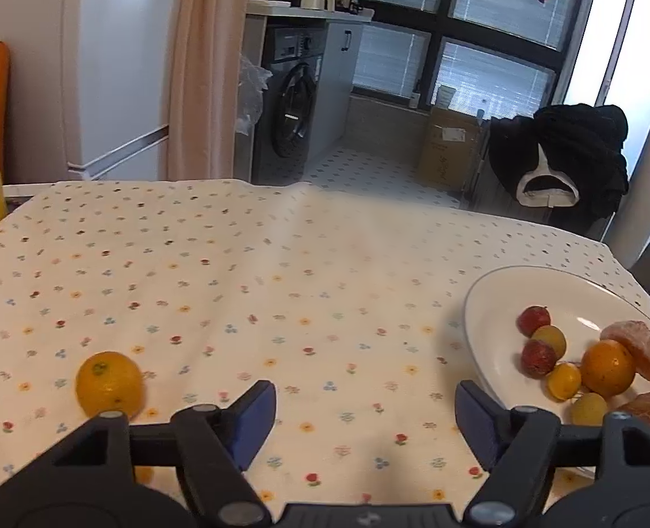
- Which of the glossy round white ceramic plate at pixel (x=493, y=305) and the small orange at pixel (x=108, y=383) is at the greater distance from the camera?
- The glossy round white ceramic plate.
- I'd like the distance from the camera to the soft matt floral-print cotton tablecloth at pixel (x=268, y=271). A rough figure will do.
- 33 cm.
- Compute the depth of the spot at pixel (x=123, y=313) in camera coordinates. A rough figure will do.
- 27 cm.
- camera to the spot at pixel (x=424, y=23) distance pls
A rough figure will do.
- 234 cm.
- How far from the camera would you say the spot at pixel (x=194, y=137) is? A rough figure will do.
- 112 cm.
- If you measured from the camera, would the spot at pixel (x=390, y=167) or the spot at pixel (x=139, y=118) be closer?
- The spot at pixel (x=139, y=118).
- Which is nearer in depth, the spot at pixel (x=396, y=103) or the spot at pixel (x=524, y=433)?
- The spot at pixel (x=524, y=433).
